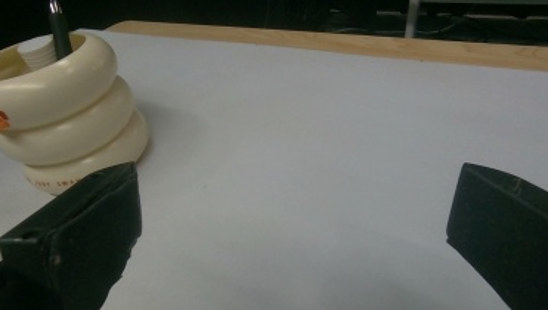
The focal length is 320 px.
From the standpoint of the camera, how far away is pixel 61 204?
2.51 inches

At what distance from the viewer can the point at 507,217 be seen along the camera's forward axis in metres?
0.067

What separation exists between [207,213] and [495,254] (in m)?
0.177

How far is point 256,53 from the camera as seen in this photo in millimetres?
402

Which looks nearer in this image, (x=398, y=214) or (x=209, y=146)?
(x=398, y=214)

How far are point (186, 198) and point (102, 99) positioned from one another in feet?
0.303

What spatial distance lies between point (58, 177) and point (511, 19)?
6.924ft

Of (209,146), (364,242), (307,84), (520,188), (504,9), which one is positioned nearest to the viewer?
(520,188)

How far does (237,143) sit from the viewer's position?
273 millimetres

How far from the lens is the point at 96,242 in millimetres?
66

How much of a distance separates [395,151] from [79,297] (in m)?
0.224

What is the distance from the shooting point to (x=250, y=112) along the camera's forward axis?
30.4 cm

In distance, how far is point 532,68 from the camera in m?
0.332

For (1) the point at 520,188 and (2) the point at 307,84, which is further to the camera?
(2) the point at 307,84

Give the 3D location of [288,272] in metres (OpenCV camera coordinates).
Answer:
(0.008, 0.066, 0.181)

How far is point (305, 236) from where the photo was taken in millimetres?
197

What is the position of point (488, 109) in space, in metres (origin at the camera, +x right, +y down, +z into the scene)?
(0.172, -0.036, 0.264)

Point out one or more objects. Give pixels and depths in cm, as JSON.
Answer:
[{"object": "holder", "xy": [55, 117], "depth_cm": 19.9}]
